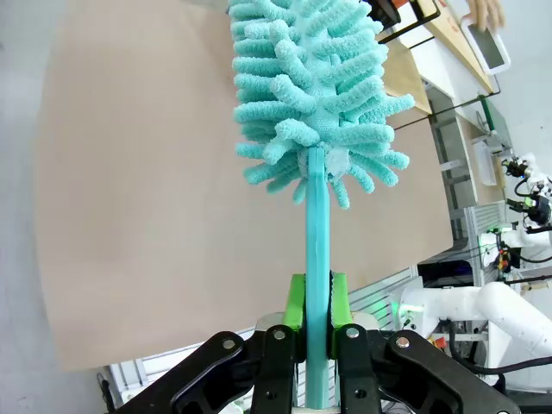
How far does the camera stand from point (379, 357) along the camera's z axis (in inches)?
3.87

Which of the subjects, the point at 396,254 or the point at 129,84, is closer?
the point at 129,84

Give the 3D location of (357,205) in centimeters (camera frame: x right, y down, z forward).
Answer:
(18.3, -1.4, 69.8)

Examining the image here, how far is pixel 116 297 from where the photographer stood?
36.3 centimetres

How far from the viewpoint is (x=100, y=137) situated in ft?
1.248

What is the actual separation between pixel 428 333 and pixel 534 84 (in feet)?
10.595

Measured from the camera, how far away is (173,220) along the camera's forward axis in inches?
17.04

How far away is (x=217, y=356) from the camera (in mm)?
97

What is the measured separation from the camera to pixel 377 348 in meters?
0.102

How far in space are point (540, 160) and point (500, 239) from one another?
5.290 feet

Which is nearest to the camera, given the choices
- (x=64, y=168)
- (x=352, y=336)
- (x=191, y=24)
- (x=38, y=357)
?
(x=352, y=336)

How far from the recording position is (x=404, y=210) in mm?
837

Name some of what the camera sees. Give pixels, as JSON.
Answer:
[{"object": "teal fluffy duster", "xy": [310, 86]}]

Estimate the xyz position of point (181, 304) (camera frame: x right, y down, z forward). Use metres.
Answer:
(-0.135, 0.132, 0.417)

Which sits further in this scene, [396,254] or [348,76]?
[396,254]

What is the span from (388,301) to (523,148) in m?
2.948

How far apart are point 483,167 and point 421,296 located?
1.437 meters

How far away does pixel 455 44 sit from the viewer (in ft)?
1.283
